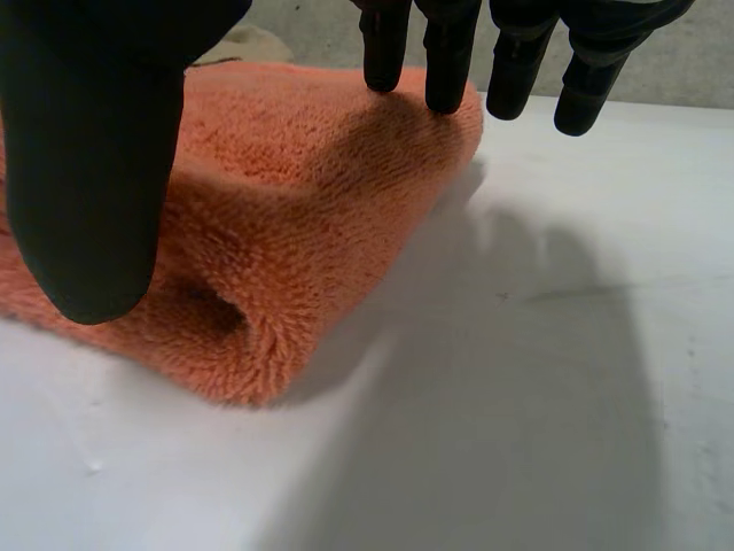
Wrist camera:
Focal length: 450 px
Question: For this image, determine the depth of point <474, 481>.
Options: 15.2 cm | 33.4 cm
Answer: 15.2 cm

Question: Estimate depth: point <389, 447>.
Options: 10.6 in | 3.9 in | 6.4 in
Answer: 6.4 in

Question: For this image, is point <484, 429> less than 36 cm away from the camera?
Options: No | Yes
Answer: Yes

